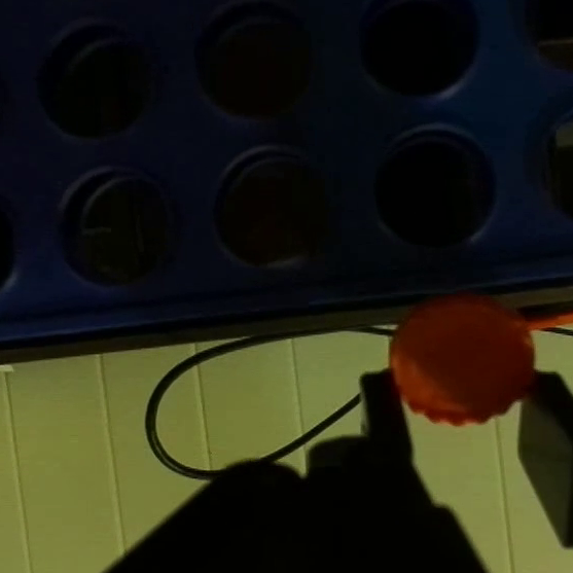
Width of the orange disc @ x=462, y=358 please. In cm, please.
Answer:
About 3.0 centimetres
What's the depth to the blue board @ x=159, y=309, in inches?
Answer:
About 6.4 inches
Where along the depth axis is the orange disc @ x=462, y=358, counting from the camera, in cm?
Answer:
About 15.9 centimetres
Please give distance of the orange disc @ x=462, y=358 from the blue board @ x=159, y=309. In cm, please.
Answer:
About 6.6 centimetres
